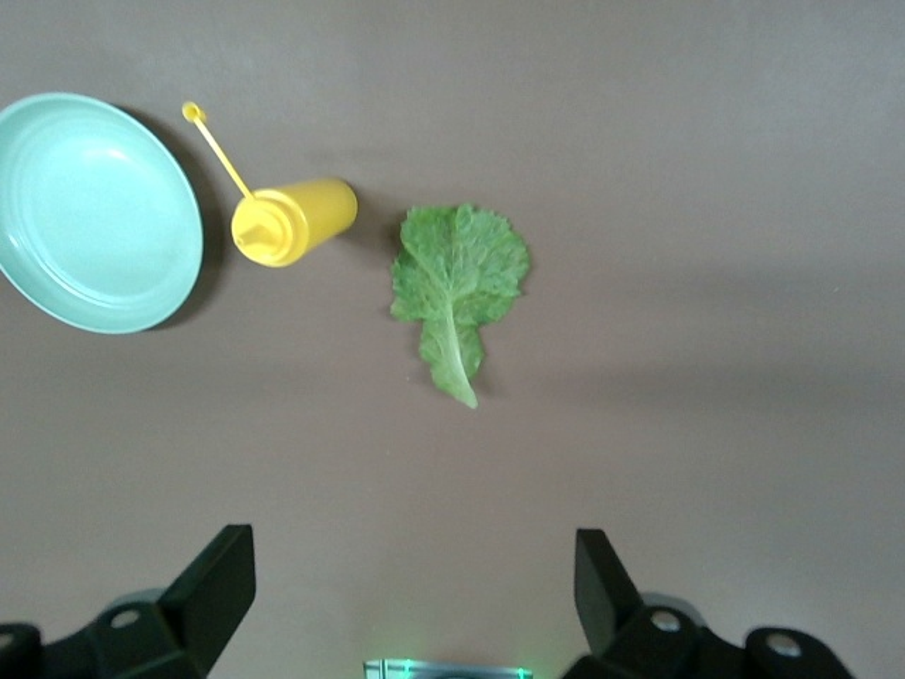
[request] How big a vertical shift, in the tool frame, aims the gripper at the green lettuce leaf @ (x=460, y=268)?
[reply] Should be 8.6 centimetres up.
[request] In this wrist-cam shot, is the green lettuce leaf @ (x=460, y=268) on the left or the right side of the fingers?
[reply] Looks like right.
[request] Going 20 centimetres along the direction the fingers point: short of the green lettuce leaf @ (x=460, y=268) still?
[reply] yes
